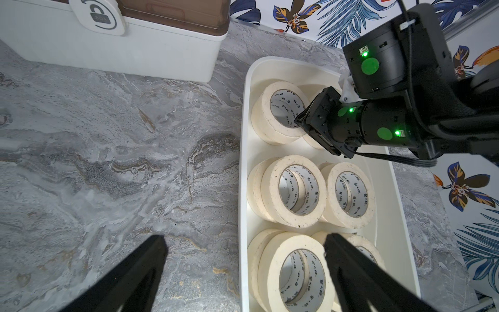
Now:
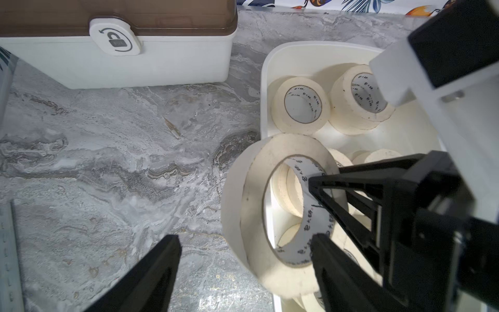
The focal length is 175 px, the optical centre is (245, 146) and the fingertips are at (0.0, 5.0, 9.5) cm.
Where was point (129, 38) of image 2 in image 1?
[114, 16]
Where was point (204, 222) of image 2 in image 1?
[172, 223]
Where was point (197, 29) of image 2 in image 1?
[188, 23]
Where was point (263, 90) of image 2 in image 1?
[247, 95]
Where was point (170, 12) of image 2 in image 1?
[163, 0]
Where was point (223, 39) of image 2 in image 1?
[213, 39]
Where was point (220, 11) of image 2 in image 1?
[213, 12]
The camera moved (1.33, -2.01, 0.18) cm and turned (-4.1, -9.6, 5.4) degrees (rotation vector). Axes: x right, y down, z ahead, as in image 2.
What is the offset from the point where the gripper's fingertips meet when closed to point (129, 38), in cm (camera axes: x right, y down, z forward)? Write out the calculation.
Same point in image 1: (114, 16)
Lens distortion: small, but non-square pixels can throw off triangulation
Estimated depth ≈ 22.5 cm
Right of the camera ≈ -15.0 cm
Down from the camera ≈ -12.9 cm
Offset = (right, down, depth) − fingertips = (-15.0, -12.9, 22.5) − (0.0, 5.0, 9.5) = (-15.0, -17.9, 13.0) cm
Would the fingertips close on that exact spot? no
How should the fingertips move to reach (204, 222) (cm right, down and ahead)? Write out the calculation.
Same point in image 1: (172, 223)
Lens distortion: small
Without the rotation = (172, 223) rotated by (4.1, 9.6, -5.4) degrees = (212, 210)
Disparity in y = 210 − 222 = -12 px
Pixels from centre = 210 − 146 = 64 px
Depth = (focal length × move down − pixels from centre × move ahead) / disparity = (175 × (-2.01) − 64 × 0.18) / (-12) = (-351.75 − 11.52) / (-12) = -363.27 / (-12) = 30.3 cm
Right of the camera ≈ -7.1 cm
Down from the camera ≈ 12.4 cm
Offset = (right, down, depth) − fingertips = (-7.1, 12.4, 30.3) − (0.0, 5.0, 9.5) = (-7.1, 7.4, 20.8) cm
Would the fingertips close on that exact spot? no
